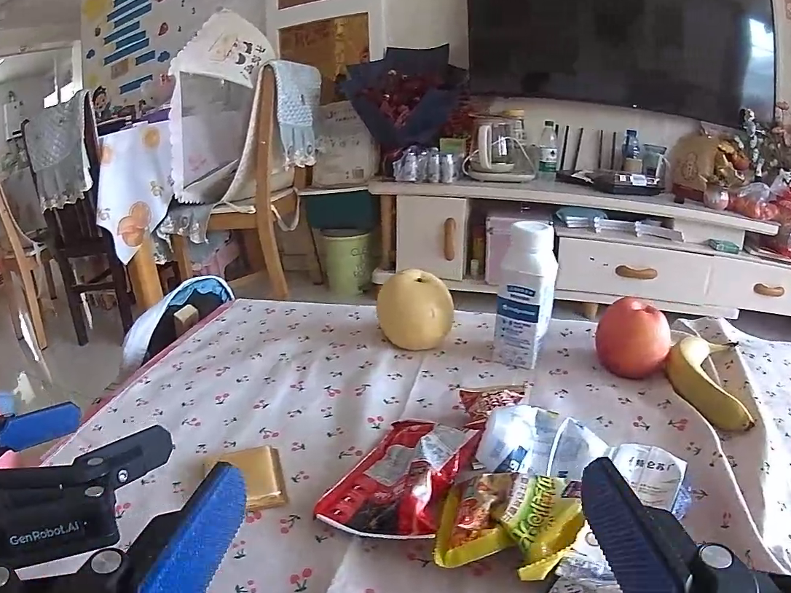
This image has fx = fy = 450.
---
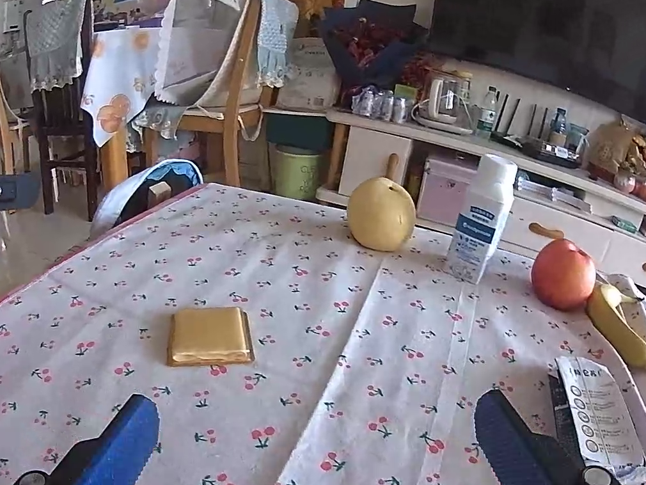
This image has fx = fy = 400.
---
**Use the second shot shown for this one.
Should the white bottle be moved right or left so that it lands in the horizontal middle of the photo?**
left

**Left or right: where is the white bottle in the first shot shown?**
right

